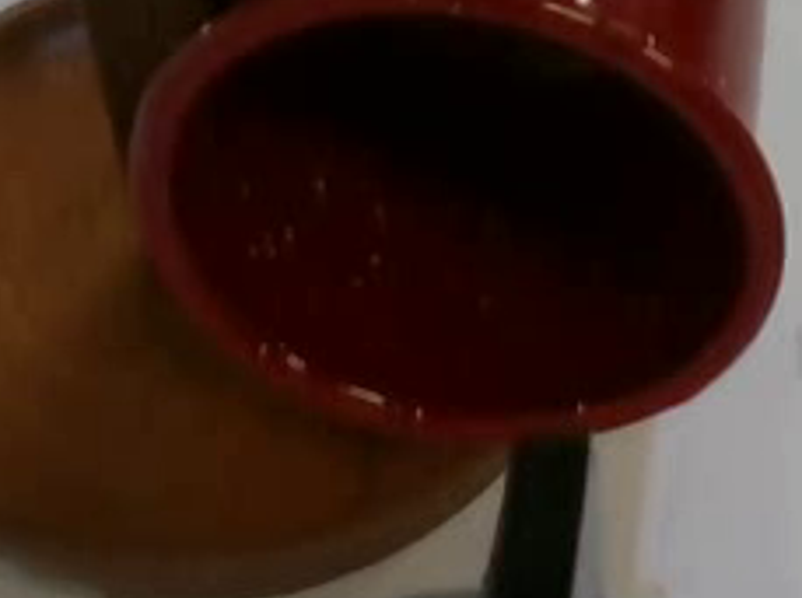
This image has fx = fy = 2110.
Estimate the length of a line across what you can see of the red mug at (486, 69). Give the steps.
True size ~ 8.5 cm
Edge pixels: (178, 52), (755, 85)
Apparent size = sqrt((755 - 178)**2 + (85 - 52)**2) = 578 px
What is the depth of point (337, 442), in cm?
37.8
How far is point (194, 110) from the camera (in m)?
0.33
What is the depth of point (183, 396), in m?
0.39
